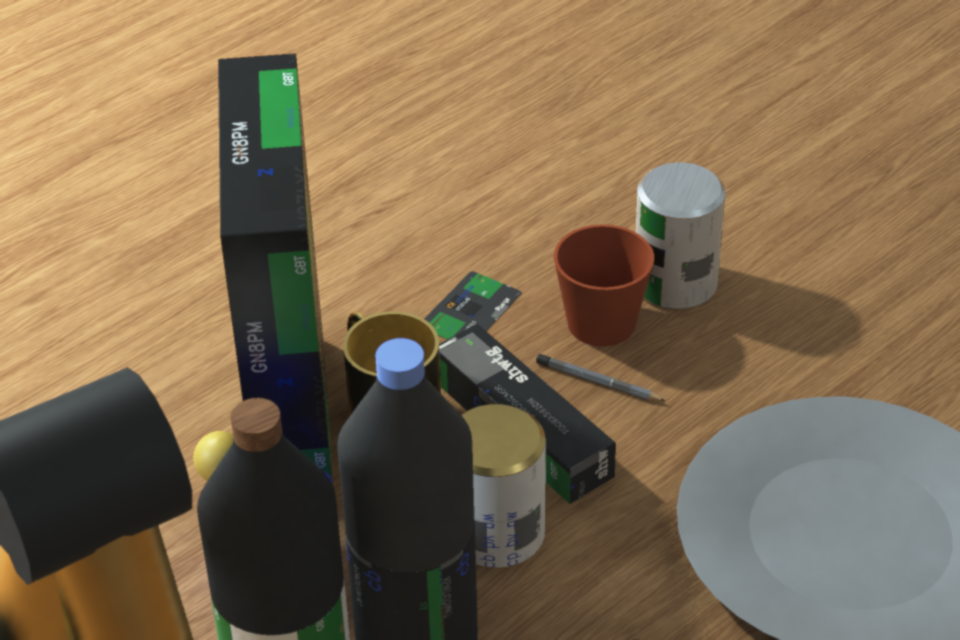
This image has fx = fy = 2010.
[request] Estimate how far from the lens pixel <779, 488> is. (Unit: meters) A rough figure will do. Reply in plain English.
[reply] Pixel <779, 488> sits 1.6 metres from the camera.
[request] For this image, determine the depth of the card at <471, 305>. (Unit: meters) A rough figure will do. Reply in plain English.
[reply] The scene depth at the card at <471, 305> is 1.8 metres.
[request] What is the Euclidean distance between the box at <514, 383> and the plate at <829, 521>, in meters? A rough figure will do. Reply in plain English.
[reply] The segment joining the box at <514, 383> and the plate at <829, 521> has a length of 0.3 metres.
